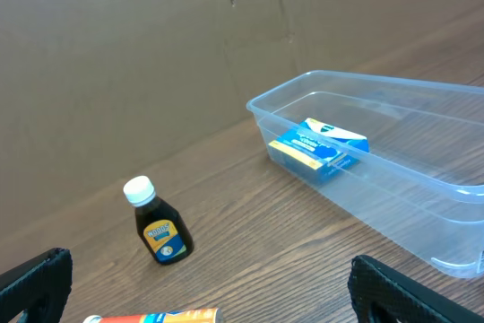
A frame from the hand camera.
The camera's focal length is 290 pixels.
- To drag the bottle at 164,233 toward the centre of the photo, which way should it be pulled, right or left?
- Right.
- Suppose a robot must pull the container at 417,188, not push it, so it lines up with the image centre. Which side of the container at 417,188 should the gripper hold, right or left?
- Left.
